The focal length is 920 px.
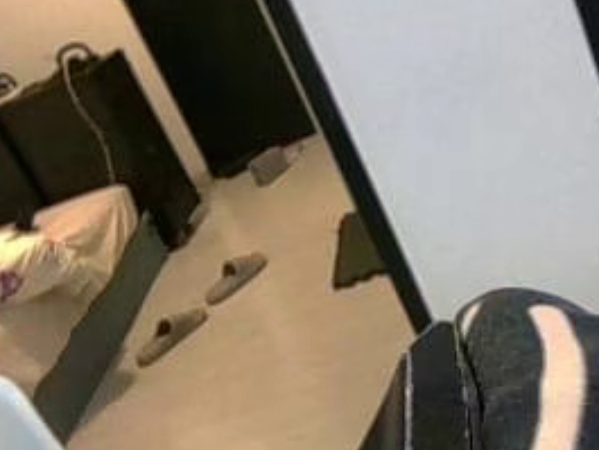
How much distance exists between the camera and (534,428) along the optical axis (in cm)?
7.7

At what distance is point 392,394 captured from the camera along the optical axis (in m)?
0.10

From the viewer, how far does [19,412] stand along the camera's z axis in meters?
0.90

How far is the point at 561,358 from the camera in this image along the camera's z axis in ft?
0.27
